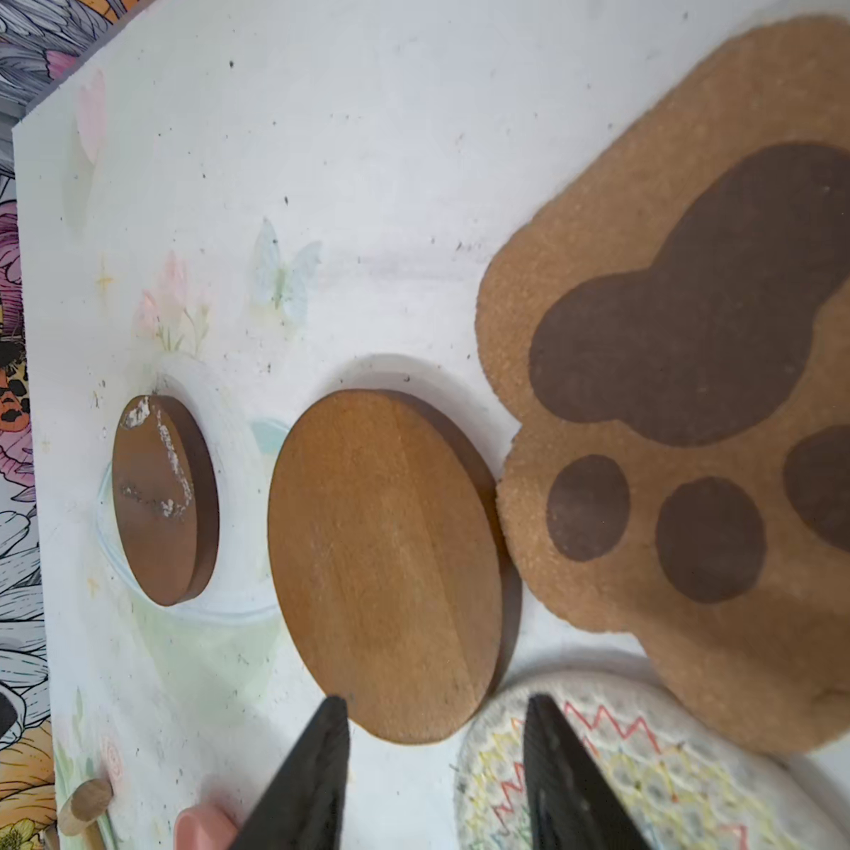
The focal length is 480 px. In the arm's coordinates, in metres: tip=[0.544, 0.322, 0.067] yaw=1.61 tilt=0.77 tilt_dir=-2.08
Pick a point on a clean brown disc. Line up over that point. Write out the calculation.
Clean brown disc: at (385, 567)
Spot straight below the gripper: (534, 637)
Gap right in the picture: about -0.049 m
Gap up in the picture: about 0.010 m
Picture right, in the arm's axes = (cos(yaw), sin(yaw)) = (cos(1.61), sin(1.61)) = (-0.039, 0.999)
Picture up, in the arm's axes = (-sin(yaw), cos(yaw)) = (-0.999, -0.039)
Move = gap right * picture right + gap up * picture up = -0.049 * (-0.039, 0.999) + 0.010 * (-0.999, -0.039) = (-0.008, -0.049) m
New position = tip + move = (0.544, 0.322) + (-0.008, -0.049) = (0.536, 0.273) m
Length of the move = sqrt((-0.008)^2 + (-0.049)^2) = 0.050 m
Lined up before moving (within 0.02 m)? 0.050 >= 0.02, so no
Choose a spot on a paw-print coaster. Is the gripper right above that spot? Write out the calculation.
Paw-print coaster: at (800, 442)
Spot straight below the gripper: (534, 637)
Gap right in the picture: about 0.054 m
Gap up in the picture: about 0.052 m
Picture right, in the arm's axes = (cos(yaw), sin(yaw)) = (cos(1.61), sin(1.61)) = (-0.039, 0.999)
Picture up, in the arm's axes = (-sin(yaw), cos(yaw)) = (-0.999, -0.039)
Move = gap right * picture right + gap up * picture up = 0.054 * (-0.039, 0.999) + 0.052 * (-0.999, -0.039) = (-0.054, 0.052) m
New position = tip + move = (0.544, 0.322) + (-0.054, 0.052) = (0.490, 0.374) m
Length of the move = sqrt((-0.054)^2 + 0.052^2) = 0.075 m
Lined up (within 0.02 m)? 0.075 >= 0.02, so no
